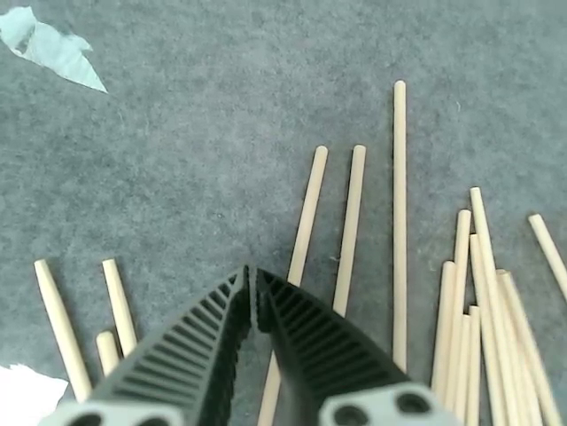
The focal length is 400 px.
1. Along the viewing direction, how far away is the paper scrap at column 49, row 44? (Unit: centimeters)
16.5 centimeters from the camera.
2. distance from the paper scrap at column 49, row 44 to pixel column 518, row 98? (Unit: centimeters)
Best guess: 23.3 centimeters.
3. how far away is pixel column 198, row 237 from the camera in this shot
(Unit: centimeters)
16.7 centimeters or so.
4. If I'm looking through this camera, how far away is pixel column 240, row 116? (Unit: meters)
Estimated at 0.180 meters.
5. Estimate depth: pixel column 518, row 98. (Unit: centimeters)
Maybe 22.1 centimeters.
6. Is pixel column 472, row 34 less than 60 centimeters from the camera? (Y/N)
Y.
